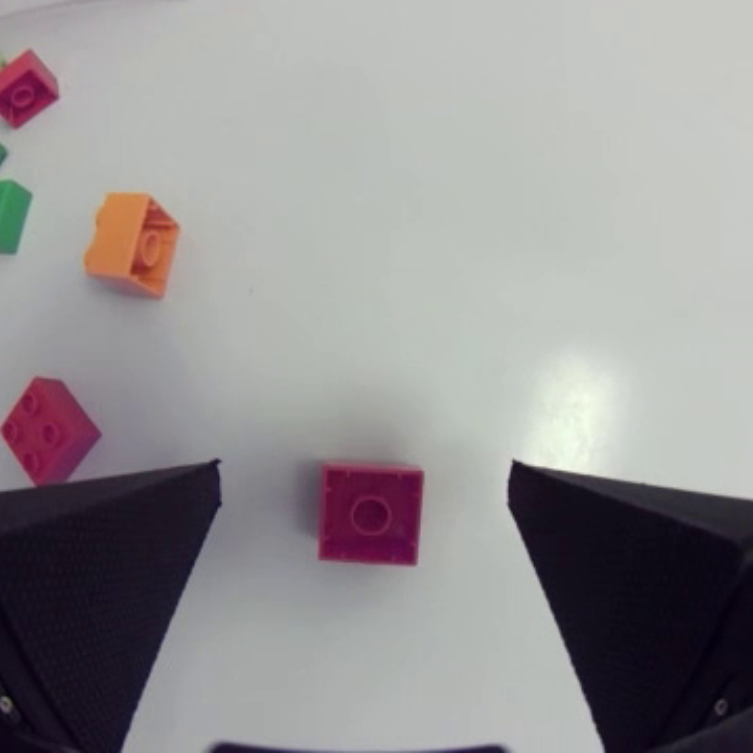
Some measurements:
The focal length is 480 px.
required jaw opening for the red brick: 33 mm
